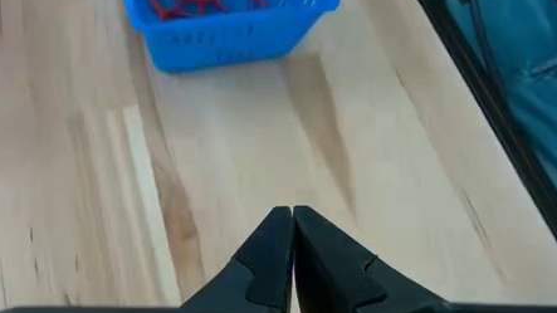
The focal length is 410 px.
Looking through the camera, the spot at column 487, row 107 is about 294 mm away.
The spot at column 314, row 185 is at a depth of 241 mm.
The camera is separated from the spot at column 303, row 87 by 269 mm.
Relative to the camera, the spot at column 365, row 177 sits at a depth of 250 mm.
Measured from the camera, the spot at column 200, row 78 is 254 mm away.
The depth of the spot at column 536, row 296 is 242 mm.
A string stretched from the spot at column 365, row 177 to the spot at column 303, row 87 would measure 71 mm.
The camera's distance to the spot at column 226, row 97 comes out to 253 mm.
